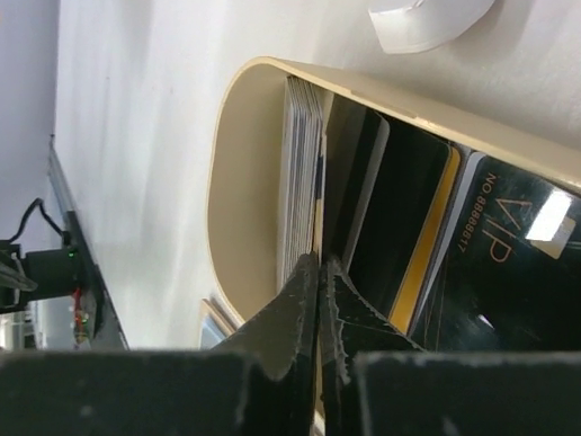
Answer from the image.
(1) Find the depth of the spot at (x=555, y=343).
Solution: 0.119 metres
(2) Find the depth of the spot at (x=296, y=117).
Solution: 0.179 metres
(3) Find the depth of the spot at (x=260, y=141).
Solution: 0.205 metres
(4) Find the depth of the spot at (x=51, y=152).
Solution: 0.860 metres
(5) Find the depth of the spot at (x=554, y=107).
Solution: 0.127 metres
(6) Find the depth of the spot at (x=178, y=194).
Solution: 0.366 metres
